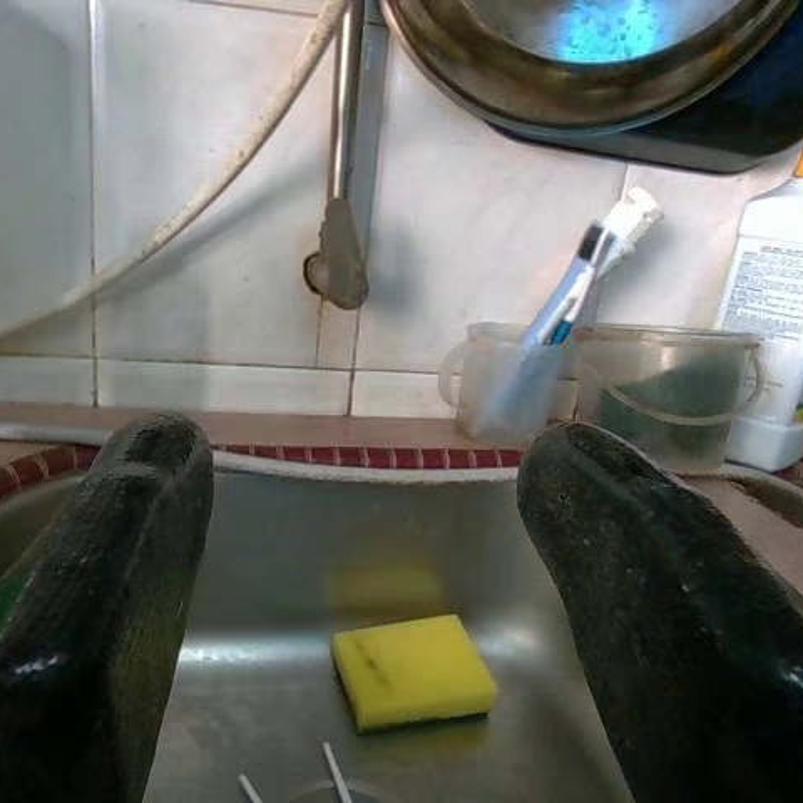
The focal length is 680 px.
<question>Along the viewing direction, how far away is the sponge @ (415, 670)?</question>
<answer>45.5 cm</answer>
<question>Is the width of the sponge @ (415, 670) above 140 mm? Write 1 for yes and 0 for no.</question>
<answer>0</answer>
